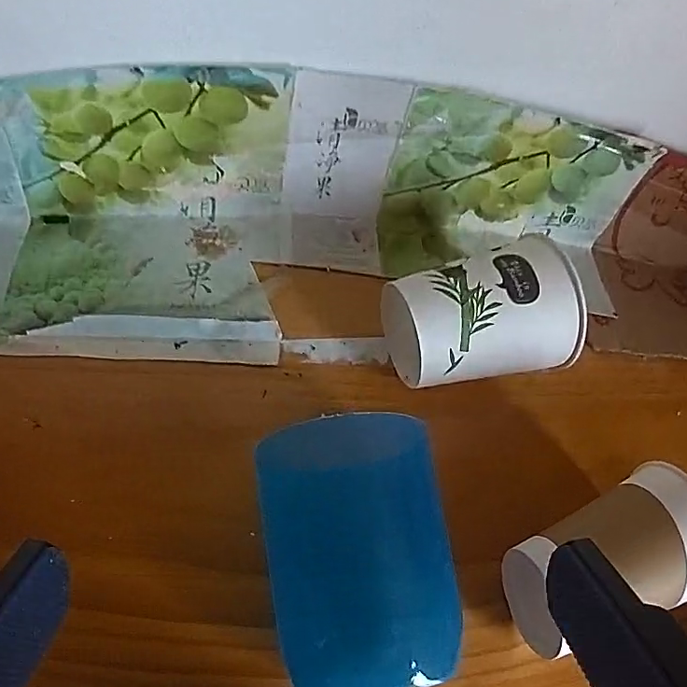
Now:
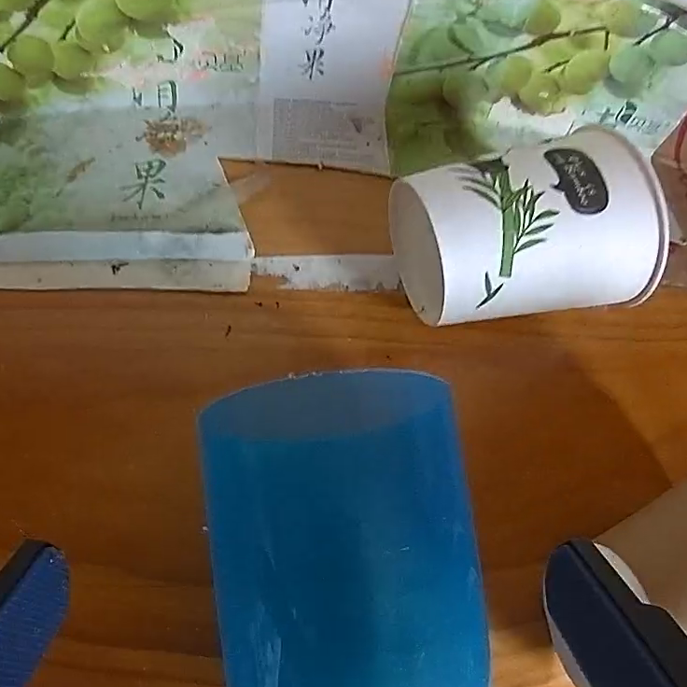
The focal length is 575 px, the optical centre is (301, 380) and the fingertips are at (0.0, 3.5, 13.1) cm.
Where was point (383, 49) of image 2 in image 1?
[376, 177]
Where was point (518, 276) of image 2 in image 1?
[473, 351]
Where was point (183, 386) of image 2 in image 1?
[234, 432]
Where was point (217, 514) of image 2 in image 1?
[270, 522]
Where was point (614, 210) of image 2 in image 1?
[544, 300]
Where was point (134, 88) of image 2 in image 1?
[182, 201]
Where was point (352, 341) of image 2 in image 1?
[355, 400]
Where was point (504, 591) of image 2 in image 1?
[471, 579]
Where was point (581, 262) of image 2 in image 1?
[520, 339]
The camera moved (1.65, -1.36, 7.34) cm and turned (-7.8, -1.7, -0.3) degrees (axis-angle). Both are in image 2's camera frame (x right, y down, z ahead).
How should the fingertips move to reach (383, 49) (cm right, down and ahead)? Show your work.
Match in image 1: (376, 177)
Lens distortion: too large to triangulate
Depth by eye ≈ 21.2 cm
Right of the camera ≈ 3.4 cm
Down from the camera ≈ -14.0 cm
From the fingertips = (right, down, depth) − fingertips = (3.4, -14.0, 21.2) − (0.0, 3.5, 13.1) = (3.4, -17.5, 8.1) cm
Would closing now pinch that exact spot? no
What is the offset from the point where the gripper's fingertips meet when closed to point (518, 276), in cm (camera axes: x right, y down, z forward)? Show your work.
Match in image 1: (473, 351)
Lens distortion: too large to triangulate
Depth by eye ≈ 17.0 cm
Right of the camera ≈ 6.8 cm
Down from the camera ≈ -3.3 cm
From the fingertips = (right, down, depth) − fingertips = (6.8, -3.3, 17.0) − (0.0, 3.5, 13.1) = (6.8, -6.8, 3.9) cm
Would closing now pinch that exact spot? no
